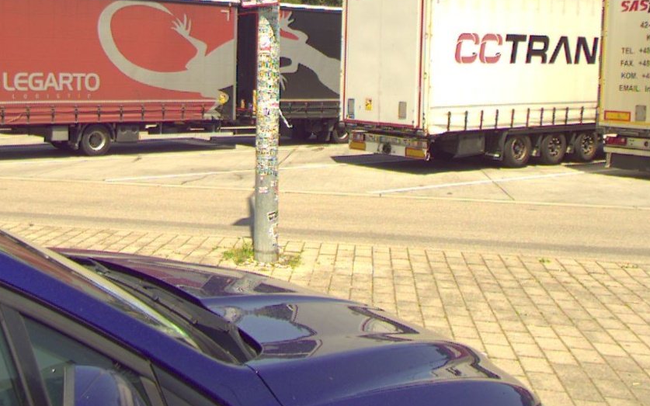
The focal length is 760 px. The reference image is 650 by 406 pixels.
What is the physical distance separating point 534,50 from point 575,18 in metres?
1.69

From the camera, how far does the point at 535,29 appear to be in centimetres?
1868

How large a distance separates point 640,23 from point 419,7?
4.43m

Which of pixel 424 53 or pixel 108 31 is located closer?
pixel 424 53

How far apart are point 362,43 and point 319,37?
5712 mm

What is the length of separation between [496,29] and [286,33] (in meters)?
6.40

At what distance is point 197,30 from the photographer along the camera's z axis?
65.2 feet

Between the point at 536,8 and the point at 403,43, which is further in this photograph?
the point at 536,8

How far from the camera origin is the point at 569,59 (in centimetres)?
1969

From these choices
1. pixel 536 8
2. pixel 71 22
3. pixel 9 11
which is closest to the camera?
pixel 9 11

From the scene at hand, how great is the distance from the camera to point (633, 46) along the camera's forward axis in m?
17.0

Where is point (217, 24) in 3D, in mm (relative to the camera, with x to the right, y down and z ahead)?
(-2916, -4632, 20301)

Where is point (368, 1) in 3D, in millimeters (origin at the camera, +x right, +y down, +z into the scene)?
(937, -4327, 17233)

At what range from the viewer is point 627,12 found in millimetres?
17070

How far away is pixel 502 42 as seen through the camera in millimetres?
17934

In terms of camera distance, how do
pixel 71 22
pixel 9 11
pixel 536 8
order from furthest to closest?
1. pixel 536 8
2. pixel 71 22
3. pixel 9 11

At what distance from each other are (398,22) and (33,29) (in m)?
8.33

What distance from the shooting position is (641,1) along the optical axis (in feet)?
55.3

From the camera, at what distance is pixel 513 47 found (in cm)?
1824

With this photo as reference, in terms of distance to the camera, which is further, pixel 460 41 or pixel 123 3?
pixel 123 3

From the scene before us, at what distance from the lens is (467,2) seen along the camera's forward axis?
17.0 meters

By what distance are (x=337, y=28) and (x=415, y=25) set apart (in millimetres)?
2592

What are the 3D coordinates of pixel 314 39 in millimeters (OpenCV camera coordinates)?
(-363, -4652, 22846)
